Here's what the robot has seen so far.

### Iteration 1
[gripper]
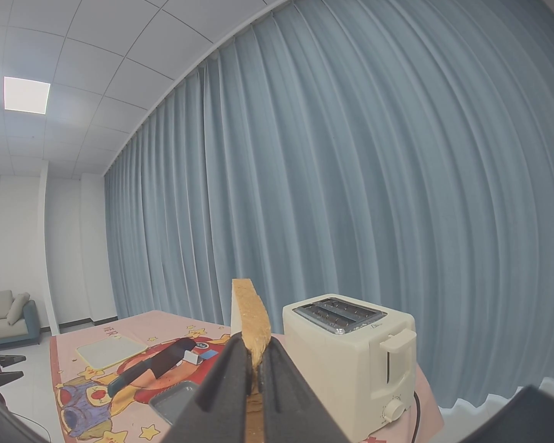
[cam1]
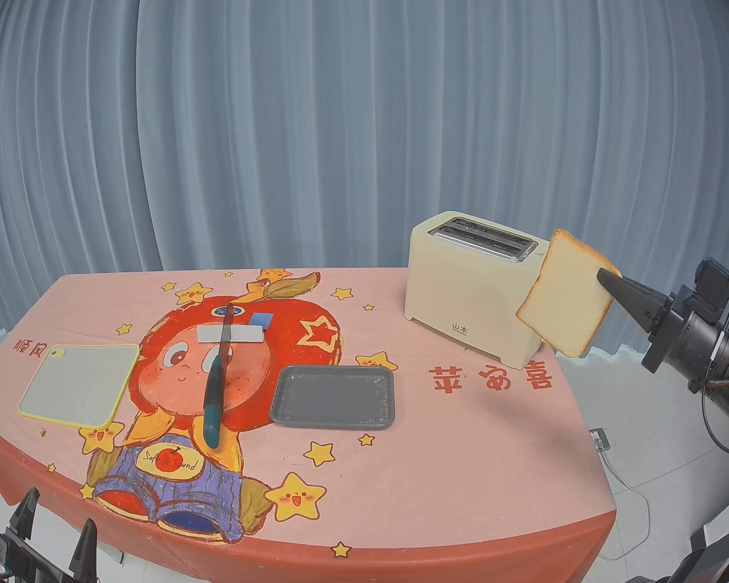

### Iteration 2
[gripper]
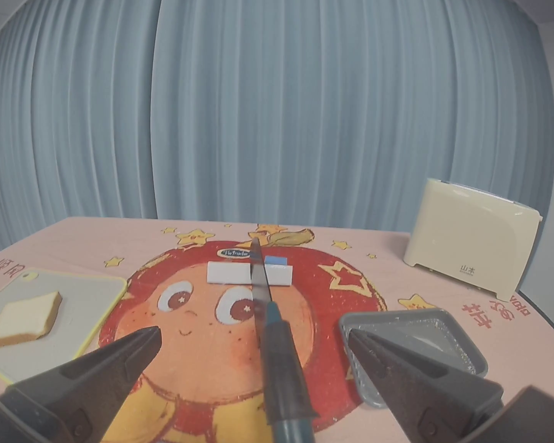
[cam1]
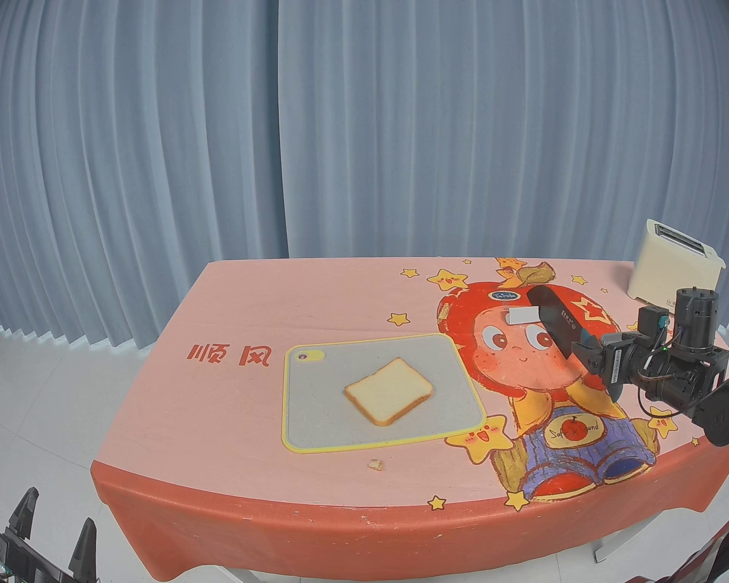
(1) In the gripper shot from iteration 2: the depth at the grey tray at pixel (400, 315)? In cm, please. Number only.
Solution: 20.3
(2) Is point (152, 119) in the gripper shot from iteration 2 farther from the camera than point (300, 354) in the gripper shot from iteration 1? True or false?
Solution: true
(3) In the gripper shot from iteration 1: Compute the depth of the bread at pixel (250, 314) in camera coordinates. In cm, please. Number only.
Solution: 9.2
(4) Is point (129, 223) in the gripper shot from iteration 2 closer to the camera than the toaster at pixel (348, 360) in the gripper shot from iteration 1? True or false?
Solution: false
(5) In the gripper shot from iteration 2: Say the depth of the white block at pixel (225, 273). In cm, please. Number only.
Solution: 25.6
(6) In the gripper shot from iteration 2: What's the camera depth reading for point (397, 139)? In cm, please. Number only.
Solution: 88.2
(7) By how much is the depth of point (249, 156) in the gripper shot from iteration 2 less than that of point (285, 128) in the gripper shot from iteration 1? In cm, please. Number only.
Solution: 23.1
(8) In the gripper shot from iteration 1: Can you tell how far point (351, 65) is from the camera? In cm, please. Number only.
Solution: 93.3
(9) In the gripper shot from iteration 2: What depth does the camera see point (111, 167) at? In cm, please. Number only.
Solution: 89.6
